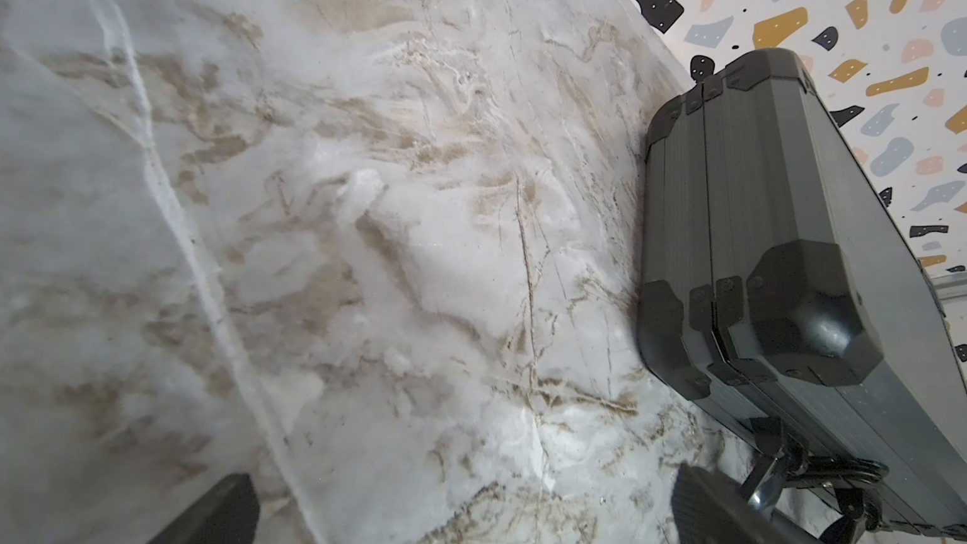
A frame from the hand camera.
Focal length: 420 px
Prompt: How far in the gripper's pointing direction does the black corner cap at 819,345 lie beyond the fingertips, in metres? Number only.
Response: 0.083

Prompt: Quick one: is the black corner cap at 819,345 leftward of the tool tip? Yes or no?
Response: No

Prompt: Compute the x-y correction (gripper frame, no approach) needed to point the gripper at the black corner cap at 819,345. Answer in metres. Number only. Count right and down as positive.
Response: 0.152, 0.028

